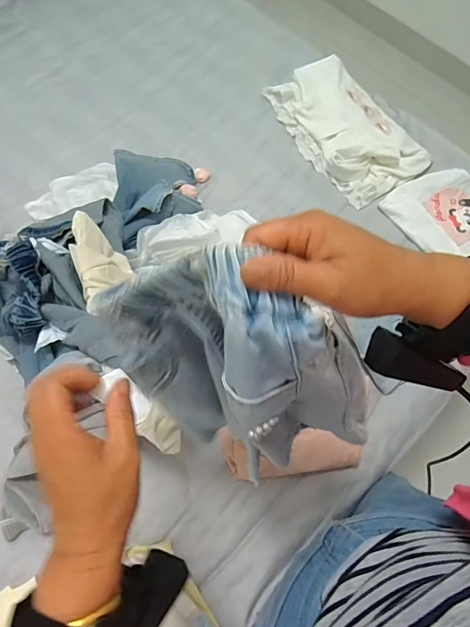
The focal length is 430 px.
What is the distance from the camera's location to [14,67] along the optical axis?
106.7 cm

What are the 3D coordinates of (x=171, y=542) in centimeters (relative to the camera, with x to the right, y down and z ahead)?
(-10.4, 37.7, 70.2)

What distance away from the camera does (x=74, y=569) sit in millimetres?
266

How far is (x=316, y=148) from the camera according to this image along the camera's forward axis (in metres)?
0.971

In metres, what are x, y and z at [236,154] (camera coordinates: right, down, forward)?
(0.004, -0.360, 0.961)

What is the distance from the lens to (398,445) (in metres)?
0.783

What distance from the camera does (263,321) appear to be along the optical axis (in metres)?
0.256

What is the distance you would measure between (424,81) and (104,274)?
1.623 meters

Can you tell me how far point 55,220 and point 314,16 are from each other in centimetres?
177.0

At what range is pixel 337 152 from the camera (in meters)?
0.904

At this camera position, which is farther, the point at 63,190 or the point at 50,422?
the point at 63,190

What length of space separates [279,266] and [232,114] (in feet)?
2.846

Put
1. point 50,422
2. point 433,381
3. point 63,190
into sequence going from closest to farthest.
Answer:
point 50,422 < point 433,381 < point 63,190

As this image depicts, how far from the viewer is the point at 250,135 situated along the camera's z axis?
98.1cm

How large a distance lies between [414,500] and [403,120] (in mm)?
876

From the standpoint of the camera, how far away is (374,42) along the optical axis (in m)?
1.740

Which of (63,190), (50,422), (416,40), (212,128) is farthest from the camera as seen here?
(416,40)

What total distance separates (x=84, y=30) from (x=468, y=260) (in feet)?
4.088

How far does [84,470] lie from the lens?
0.886ft

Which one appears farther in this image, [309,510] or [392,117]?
[392,117]

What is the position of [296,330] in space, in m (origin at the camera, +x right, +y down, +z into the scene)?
(0.038, 0.010, 0.259)

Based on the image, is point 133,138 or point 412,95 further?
point 412,95

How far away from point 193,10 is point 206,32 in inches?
3.64
